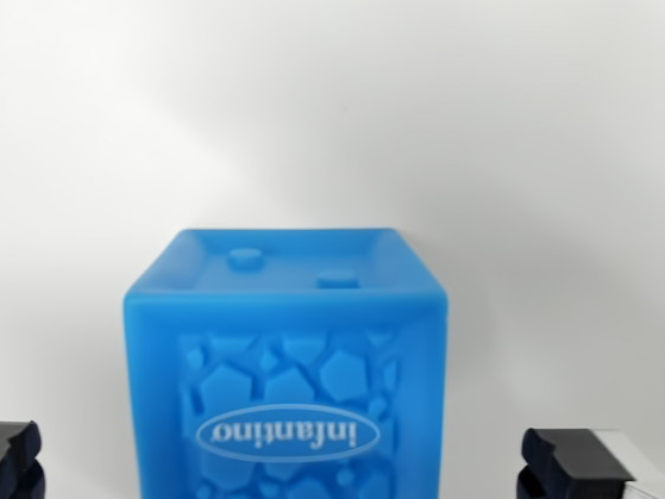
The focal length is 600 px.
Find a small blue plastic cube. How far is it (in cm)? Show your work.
Location: (288, 347)
Opposite edges: (132, 397), (443, 397)
Size in pixels = 443 - 132 = 311 px
Real size ~ 5.3 cm
Depth = focal length * real size / size in pixels = 600 * 5.3 / 311 = 10.2 cm
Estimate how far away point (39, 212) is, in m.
0.14
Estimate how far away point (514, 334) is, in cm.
15.3
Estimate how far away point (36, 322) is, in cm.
15.2
